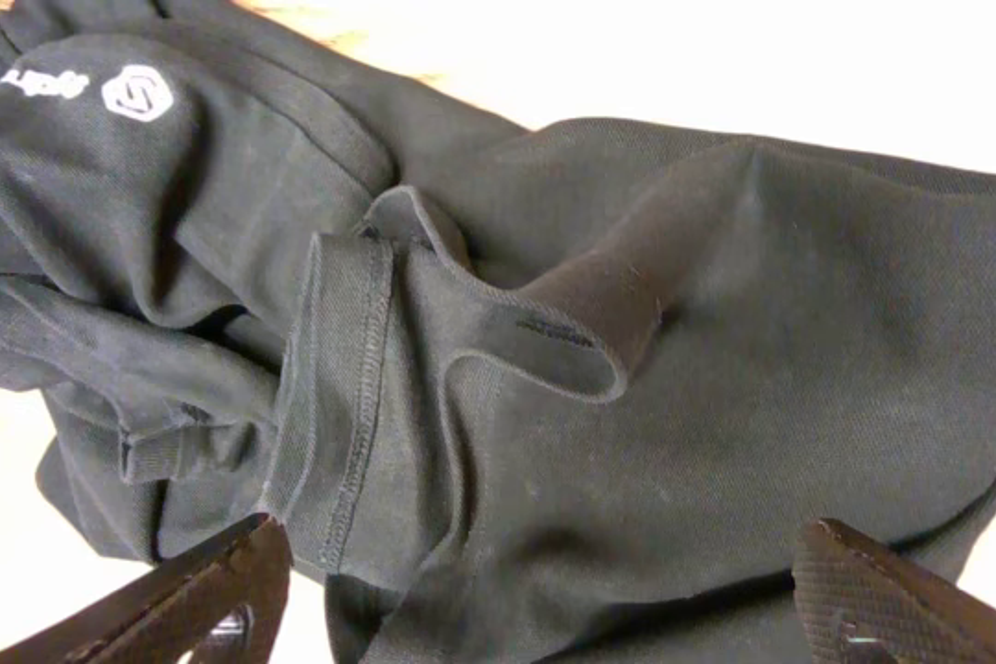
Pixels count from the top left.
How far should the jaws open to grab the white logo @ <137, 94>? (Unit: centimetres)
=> 1.7 cm
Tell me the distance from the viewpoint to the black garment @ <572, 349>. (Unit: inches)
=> 6.0 in
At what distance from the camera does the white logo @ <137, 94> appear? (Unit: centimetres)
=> 18.4 cm
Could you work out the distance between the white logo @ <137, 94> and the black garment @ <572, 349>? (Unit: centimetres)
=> 15.7 cm
